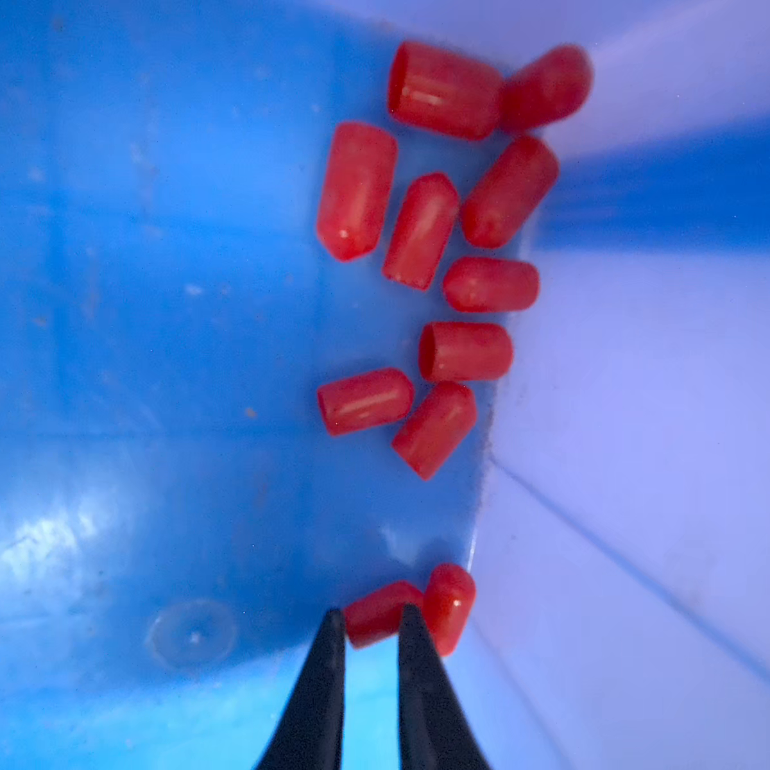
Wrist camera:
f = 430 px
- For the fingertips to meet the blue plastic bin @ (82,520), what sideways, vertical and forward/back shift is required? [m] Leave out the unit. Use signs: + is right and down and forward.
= [-0.054, -0.032, -0.004]
